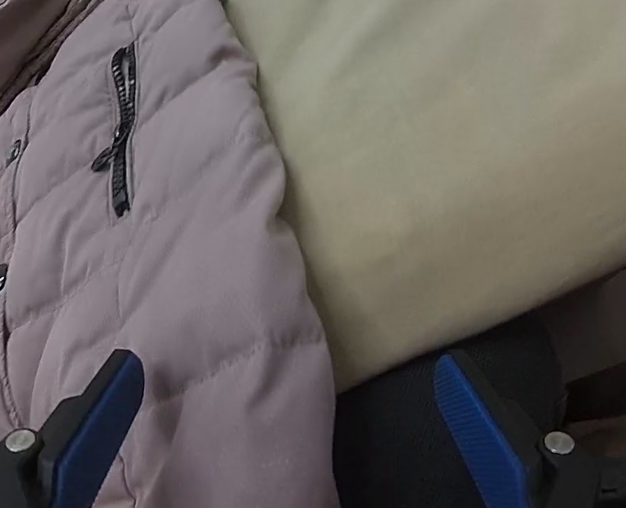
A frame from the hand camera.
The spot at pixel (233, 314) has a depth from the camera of 13.5cm.
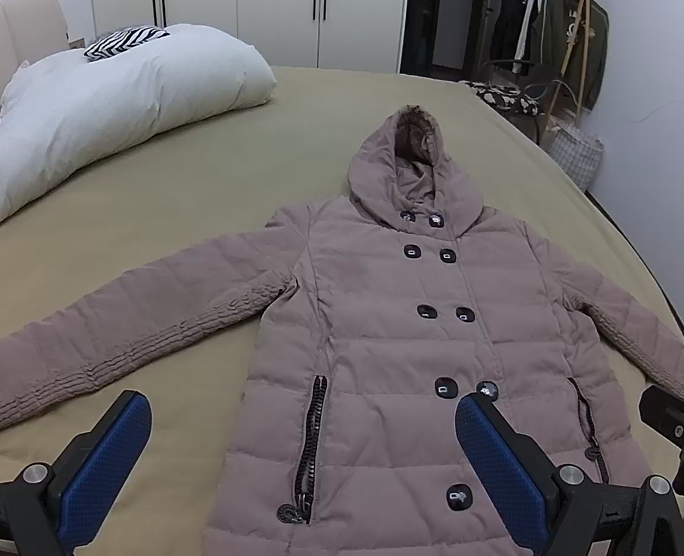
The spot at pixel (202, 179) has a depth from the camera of 77.8cm.
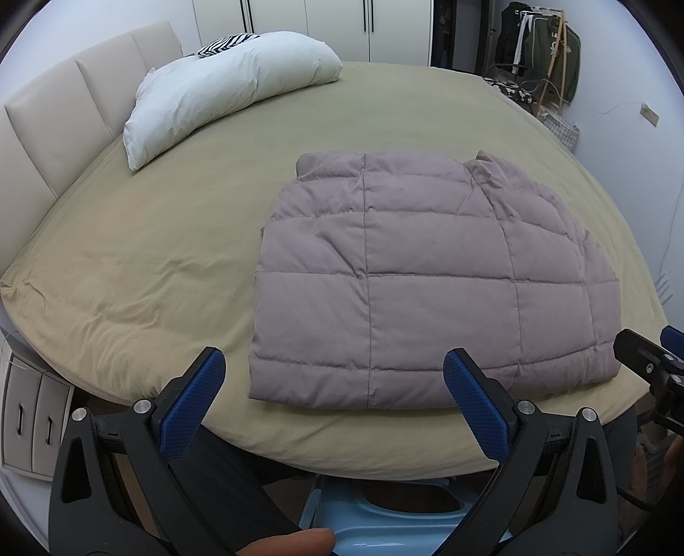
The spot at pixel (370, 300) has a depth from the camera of 25.8cm.
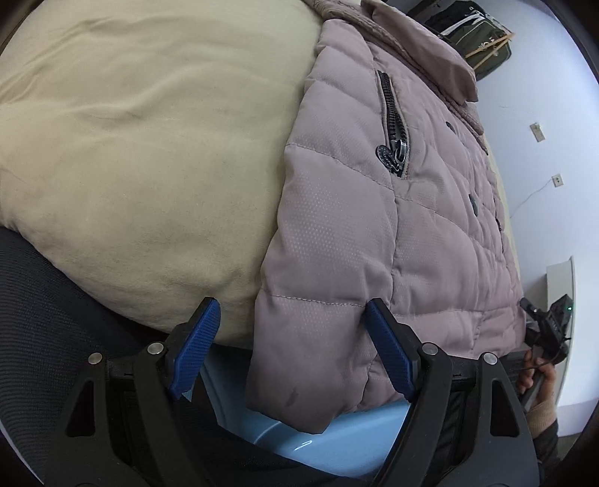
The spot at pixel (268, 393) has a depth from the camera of 9.2cm.
